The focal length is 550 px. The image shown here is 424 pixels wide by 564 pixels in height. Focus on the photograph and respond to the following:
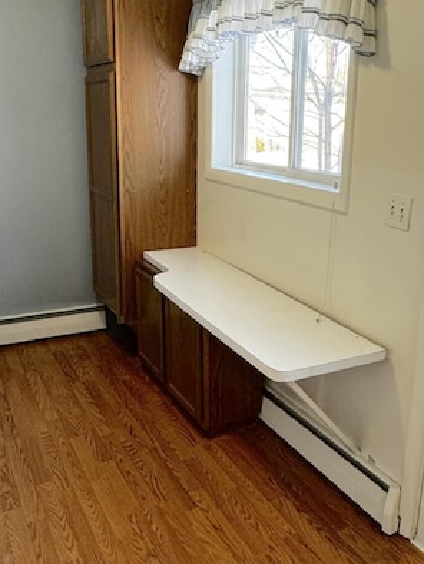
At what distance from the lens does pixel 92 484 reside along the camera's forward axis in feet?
7.60

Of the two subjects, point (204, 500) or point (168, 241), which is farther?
point (168, 241)

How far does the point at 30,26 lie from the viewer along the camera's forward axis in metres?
3.32

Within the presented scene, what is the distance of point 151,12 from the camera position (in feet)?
9.31

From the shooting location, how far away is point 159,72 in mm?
2938

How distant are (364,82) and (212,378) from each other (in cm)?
143

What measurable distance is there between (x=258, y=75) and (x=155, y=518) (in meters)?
2.08

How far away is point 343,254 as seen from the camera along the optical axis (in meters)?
2.07

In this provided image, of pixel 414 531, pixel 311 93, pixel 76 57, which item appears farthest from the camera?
pixel 76 57

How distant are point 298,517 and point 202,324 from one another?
32.2 inches

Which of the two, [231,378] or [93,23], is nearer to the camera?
[231,378]

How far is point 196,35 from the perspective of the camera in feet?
8.85

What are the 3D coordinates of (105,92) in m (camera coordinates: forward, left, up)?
(3.06, 0.56, 1.04)

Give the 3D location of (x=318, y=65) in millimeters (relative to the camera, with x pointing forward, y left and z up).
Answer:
(2280, -467, 935)

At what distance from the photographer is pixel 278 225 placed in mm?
2456

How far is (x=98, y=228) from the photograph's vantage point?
3.55m

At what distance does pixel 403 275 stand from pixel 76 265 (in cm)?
251

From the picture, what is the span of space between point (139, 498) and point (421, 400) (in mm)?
1160

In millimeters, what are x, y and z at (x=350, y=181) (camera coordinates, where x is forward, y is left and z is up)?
(1971, -521, 377)

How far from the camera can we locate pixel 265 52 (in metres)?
2.65

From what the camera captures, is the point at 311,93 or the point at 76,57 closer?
the point at 311,93

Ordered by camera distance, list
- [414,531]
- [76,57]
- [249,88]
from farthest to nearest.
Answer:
[76,57] > [249,88] > [414,531]

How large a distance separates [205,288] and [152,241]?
77 centimetres
